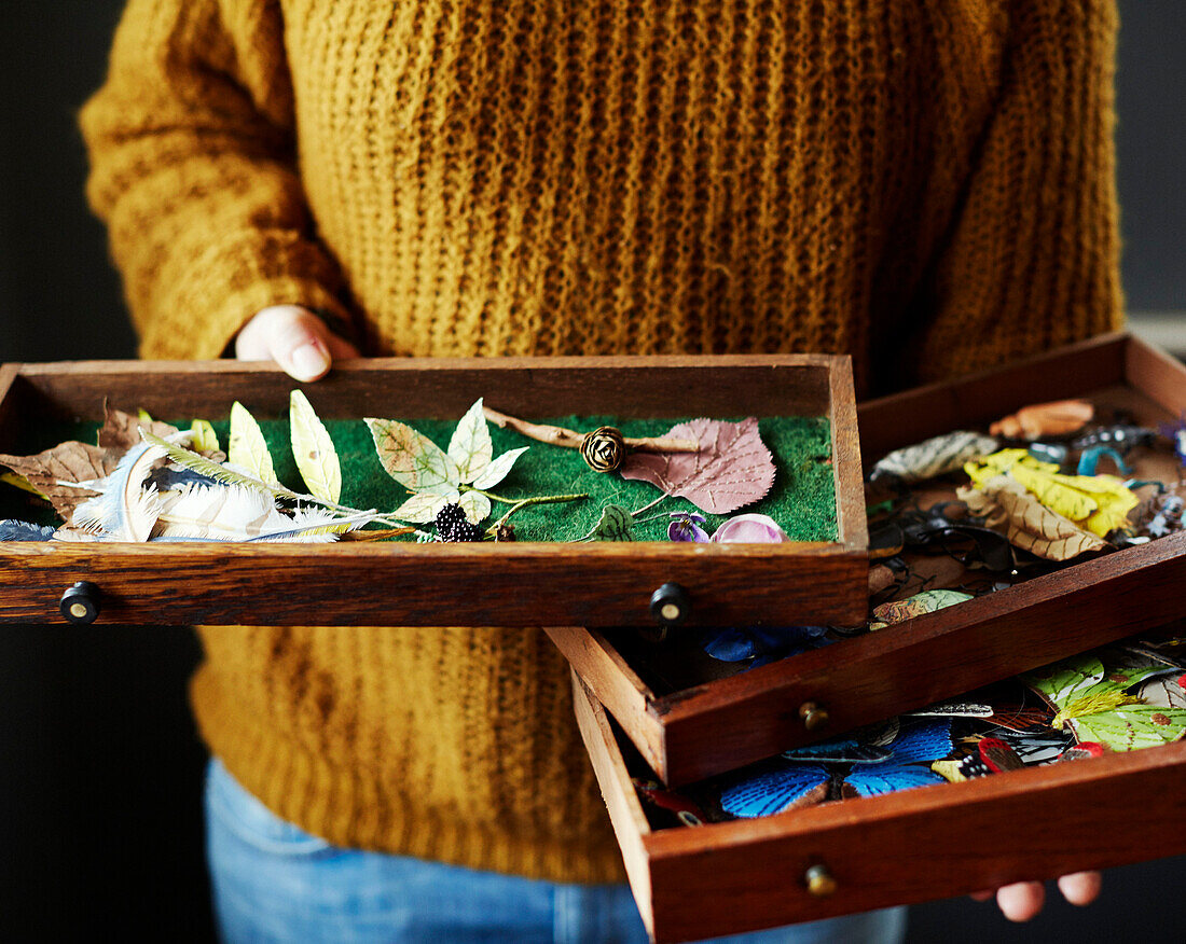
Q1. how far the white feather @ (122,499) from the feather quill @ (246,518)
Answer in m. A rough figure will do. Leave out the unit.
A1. 0.05

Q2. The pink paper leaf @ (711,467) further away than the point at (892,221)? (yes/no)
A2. no

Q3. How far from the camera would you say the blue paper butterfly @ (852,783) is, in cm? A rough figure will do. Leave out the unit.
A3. 68

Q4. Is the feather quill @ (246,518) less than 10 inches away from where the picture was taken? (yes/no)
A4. no

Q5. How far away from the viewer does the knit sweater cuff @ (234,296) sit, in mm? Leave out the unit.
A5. 879

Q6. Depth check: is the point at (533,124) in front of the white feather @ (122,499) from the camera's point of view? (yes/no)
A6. no

